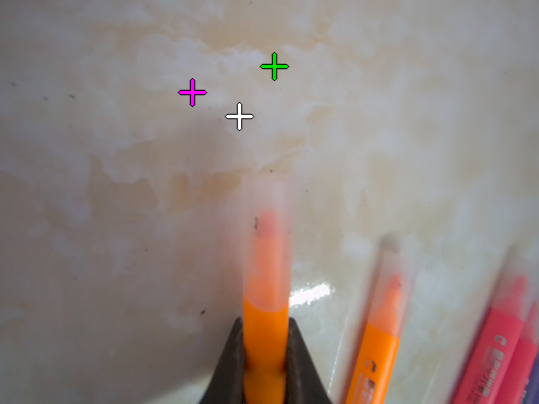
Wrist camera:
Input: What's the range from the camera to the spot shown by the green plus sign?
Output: 9.1 centimetres
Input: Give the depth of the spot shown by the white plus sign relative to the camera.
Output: 8.9 centimetres
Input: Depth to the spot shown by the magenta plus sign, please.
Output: 8.2 centimetres
